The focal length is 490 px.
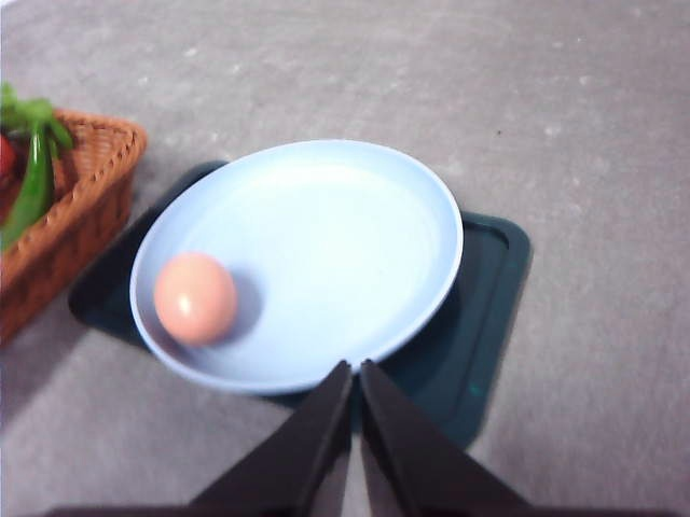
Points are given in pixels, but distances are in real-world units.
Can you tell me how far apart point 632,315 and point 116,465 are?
0.280m

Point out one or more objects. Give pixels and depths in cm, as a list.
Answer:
- plate [356,225]: 32.6 cm

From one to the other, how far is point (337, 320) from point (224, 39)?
0.437 metres

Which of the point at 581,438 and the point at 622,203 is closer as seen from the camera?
the point at 581,438

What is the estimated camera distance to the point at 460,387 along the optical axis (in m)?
0.245

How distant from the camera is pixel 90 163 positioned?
0.364 meters

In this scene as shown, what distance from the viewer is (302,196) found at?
1.142ft

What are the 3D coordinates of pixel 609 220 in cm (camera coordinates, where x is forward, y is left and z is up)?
(31.5, -16.4, 2.4)

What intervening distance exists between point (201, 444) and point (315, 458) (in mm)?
195

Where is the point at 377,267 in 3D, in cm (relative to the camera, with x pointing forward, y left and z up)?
(30.0, -1.5, -0.6)

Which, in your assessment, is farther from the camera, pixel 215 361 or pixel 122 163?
pixel 122 163

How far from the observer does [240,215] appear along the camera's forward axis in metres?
0.341

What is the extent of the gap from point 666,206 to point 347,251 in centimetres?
20.9

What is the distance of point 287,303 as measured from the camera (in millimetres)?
292

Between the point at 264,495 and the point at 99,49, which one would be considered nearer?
the point at 264,495

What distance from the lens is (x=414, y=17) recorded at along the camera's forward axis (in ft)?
1.809

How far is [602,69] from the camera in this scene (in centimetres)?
43.5

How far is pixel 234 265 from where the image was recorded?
1.037 feet
